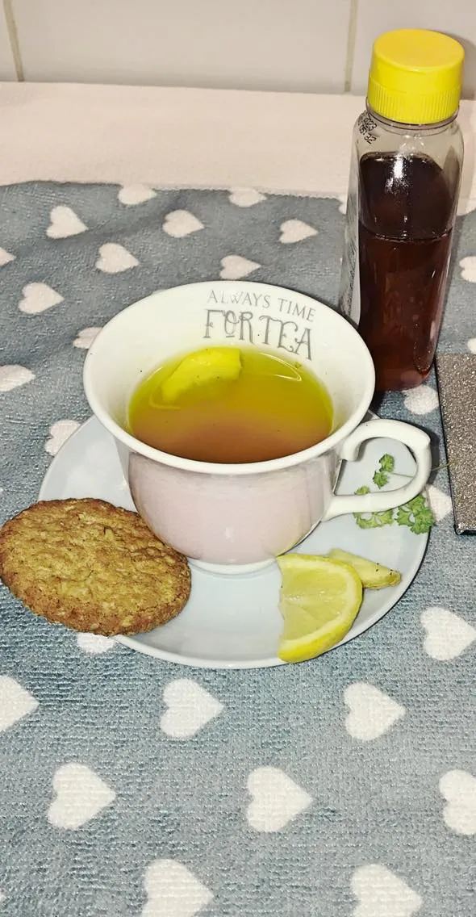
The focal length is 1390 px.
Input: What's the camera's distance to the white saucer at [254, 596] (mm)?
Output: Roughly 519mm from the viewpoint.
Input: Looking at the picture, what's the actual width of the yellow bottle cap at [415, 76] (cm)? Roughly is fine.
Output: Maybe 4cm.
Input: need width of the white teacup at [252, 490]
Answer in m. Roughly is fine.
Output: Somewhere near 0.10m.
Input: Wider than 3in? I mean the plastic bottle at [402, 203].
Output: No
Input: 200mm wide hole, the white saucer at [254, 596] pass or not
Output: Yes
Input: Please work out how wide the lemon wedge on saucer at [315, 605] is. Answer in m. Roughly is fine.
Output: Something like 0.03m.
